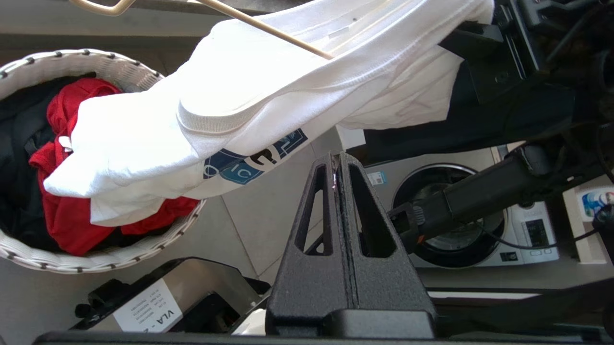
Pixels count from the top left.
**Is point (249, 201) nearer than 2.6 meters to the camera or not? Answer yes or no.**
Yes.

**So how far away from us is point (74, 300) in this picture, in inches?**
Somewhere near 26.9 inches.

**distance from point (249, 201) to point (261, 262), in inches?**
Somewhere around 8.8 inches.

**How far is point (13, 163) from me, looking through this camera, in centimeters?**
Close to 44.9 centimeters.

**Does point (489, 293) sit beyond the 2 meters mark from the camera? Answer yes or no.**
No.

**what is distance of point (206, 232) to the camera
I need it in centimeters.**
Approximately 99.6 centimeters.

